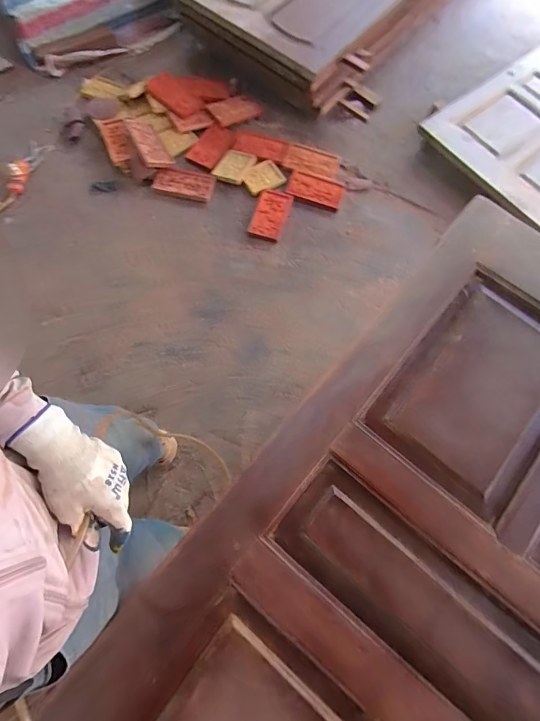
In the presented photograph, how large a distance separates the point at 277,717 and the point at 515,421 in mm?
596

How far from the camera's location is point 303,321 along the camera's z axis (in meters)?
1.482

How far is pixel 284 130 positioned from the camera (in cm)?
189.1

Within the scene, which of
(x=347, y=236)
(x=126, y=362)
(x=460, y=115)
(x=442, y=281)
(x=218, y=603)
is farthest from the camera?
(x=460, y=115)

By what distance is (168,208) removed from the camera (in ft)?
5.381

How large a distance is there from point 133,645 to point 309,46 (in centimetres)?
221.0

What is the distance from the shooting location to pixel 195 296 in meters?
1.517

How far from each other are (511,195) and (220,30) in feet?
4.870

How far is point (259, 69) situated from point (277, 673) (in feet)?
7.066

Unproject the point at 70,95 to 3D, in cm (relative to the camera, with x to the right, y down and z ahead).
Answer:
(-94.8, -126.3, 179.9)

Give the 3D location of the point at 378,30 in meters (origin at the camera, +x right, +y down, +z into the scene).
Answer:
(0.502, -1.520, 1.742)

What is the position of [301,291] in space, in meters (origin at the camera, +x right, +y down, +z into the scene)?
(0.127, -0.277, 1.527)

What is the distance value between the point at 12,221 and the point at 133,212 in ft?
1.653

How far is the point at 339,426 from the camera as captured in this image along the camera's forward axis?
25.90 inches

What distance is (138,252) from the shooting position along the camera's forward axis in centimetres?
157.1

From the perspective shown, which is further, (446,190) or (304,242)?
(446,190)

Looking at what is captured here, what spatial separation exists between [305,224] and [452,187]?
78.2 cm

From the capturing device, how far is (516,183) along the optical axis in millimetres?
1695

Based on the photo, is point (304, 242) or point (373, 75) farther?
point (373, 75)

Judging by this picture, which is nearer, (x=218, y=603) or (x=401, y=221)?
(x=218, y=603)

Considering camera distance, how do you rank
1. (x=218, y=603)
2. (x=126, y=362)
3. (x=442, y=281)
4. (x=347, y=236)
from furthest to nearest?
(x=347, y=236), (x=126, y=362), (x=442, y=281), (x=218, y=603)

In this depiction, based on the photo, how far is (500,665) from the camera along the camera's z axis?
0.570 m

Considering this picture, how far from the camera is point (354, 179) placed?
1743 mm
